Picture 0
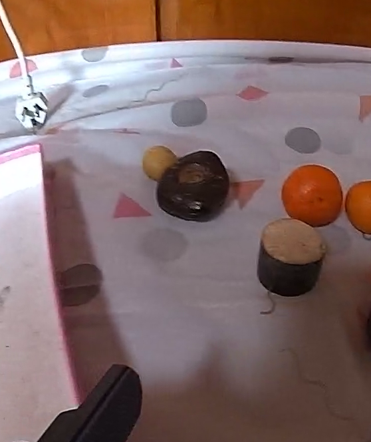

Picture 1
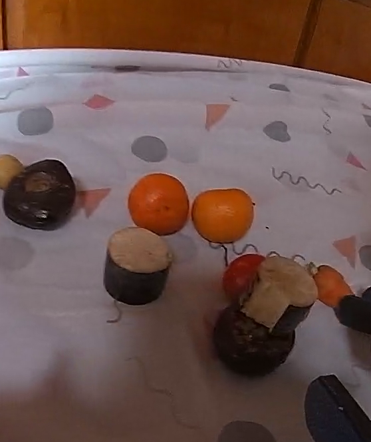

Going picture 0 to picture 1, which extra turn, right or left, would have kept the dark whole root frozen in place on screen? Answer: left
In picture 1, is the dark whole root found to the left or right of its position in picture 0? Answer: left
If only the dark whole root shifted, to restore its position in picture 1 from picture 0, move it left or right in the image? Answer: left
